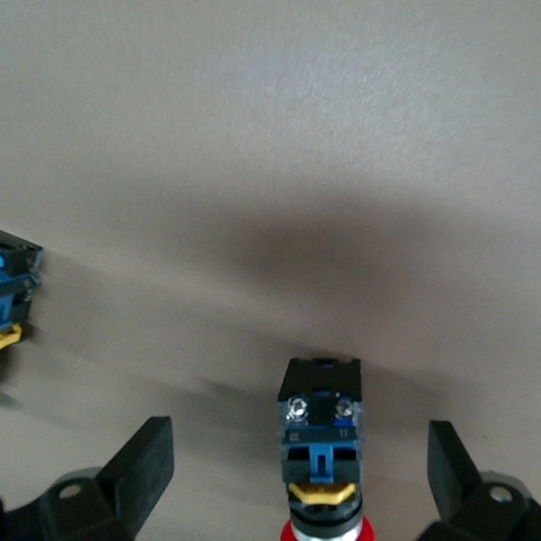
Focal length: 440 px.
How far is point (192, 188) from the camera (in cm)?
16.6
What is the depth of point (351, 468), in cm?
15.3
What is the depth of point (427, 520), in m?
0.197
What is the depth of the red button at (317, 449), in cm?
15.9
